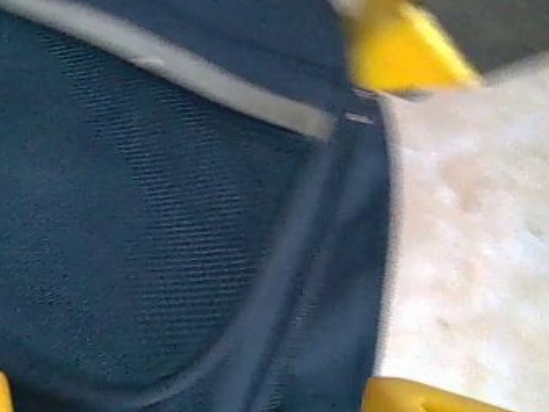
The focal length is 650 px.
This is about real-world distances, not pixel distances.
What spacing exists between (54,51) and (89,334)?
9.1 centimetres

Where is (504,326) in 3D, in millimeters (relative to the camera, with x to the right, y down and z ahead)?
(105, 55, 319)

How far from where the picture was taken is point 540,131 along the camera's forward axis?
39.3 cm

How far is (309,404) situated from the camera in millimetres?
219

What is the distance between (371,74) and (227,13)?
51mm

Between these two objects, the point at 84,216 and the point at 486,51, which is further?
the point at 486,51

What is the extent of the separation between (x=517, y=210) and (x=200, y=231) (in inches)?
9.28

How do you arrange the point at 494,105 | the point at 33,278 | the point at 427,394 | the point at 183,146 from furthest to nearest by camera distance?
the point at 494,105
the point at 183,146
the point at 33,278
the point at 427,394

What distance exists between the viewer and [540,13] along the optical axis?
191mm

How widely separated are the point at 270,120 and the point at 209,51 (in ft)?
0.096

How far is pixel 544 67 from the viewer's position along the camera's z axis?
42.2cm

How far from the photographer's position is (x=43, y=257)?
155 mm

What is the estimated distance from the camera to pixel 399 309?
306 millimetres

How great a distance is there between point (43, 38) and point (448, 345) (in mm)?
219

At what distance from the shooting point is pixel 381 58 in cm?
20.7

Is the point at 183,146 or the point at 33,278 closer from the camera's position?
the point at 33,278

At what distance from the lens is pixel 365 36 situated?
0.684ft

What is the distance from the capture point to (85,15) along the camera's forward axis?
0.195 meters

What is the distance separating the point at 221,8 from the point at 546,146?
0.821 feet

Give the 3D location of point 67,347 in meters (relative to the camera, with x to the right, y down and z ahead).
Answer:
(-0.048, 0.033, 0.147)

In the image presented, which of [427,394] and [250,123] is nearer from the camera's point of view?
[427,394]

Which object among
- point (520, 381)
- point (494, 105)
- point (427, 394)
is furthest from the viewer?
point (494, 105)

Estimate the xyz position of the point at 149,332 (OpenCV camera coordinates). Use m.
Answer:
(-0.030, 0.031, 0.155)
